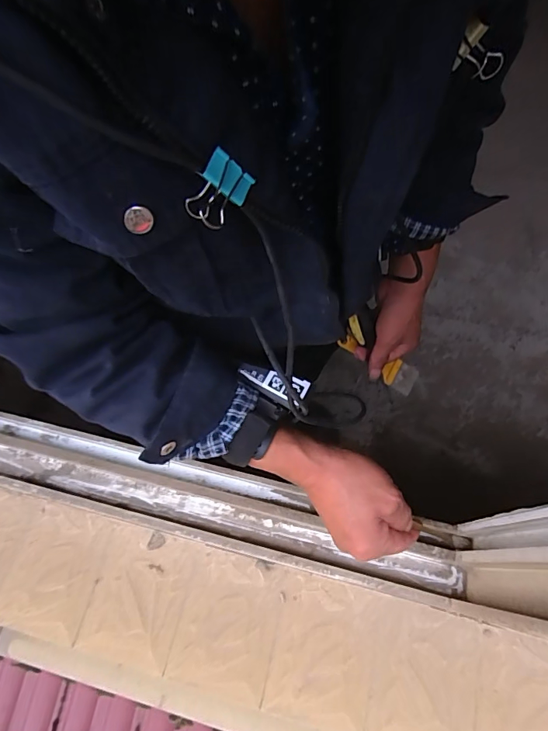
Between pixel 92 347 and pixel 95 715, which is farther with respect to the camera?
pixel 95 715

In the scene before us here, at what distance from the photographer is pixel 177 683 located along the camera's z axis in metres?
0.43

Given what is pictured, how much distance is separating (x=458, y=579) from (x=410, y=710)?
12.7 cm

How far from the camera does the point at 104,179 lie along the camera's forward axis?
0.20m

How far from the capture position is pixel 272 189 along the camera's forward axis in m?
0.24

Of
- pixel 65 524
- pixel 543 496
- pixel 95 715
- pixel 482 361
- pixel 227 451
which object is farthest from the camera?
pixel 482 361

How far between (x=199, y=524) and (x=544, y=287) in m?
1.45

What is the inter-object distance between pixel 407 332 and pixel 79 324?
1.296 feet

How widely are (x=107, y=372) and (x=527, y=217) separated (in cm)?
178.5

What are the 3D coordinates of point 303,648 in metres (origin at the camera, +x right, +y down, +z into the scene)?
(0.030, 0.283, 0.433)

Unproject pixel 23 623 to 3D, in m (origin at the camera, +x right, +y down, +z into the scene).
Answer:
(-0.261, 0.269, 0.451)

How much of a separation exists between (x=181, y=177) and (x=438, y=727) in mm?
508

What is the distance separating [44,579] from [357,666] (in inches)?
13.29

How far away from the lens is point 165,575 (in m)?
0.47

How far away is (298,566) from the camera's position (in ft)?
1.44

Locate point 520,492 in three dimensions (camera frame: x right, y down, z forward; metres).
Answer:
(0.669, 0.344, 1.174)

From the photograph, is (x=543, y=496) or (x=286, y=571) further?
(x=543, y=496)

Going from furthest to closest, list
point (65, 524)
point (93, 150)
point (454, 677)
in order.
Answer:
point (65, 524), point (454, 677), point (93, 150)

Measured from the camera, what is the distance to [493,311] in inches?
55.80

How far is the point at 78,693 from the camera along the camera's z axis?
3.340ft

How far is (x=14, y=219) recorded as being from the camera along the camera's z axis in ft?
0.76

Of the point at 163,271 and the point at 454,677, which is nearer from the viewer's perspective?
the point at 163,271

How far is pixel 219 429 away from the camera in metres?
0.35
